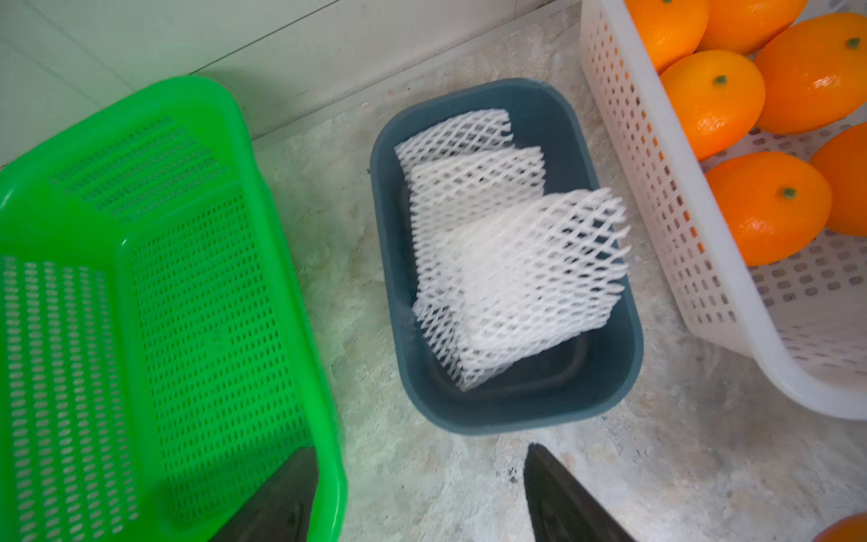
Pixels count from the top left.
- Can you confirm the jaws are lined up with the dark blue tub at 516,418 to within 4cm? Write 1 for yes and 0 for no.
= 0
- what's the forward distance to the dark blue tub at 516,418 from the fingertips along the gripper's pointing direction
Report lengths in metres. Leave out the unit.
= 0.081
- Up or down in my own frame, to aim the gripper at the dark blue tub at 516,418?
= down
